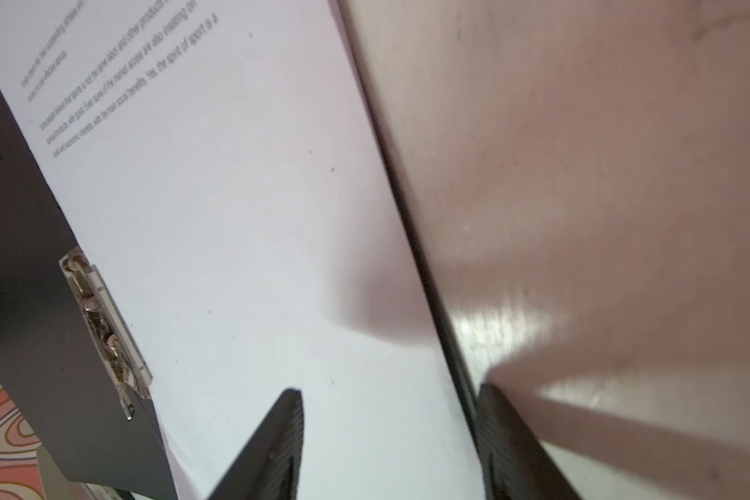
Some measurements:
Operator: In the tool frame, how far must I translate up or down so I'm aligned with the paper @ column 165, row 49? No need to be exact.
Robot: 73 mm up
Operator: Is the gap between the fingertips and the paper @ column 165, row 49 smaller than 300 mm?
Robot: yes
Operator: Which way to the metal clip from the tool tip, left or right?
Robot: left
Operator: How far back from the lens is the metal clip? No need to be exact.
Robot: about 226 mm
